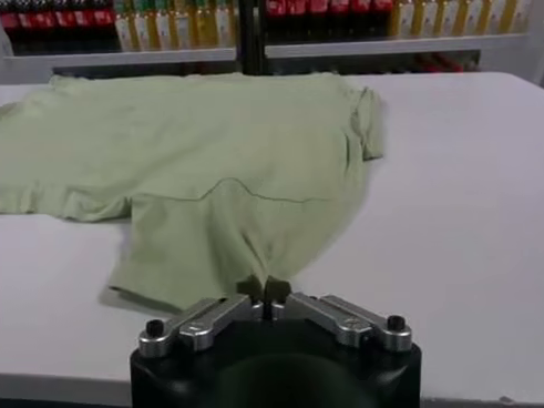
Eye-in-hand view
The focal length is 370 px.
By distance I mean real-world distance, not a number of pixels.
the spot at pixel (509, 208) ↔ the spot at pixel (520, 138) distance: 6.1 in.
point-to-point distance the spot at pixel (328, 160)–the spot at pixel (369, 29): 43.7 in.
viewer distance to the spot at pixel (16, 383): 7.6 in.
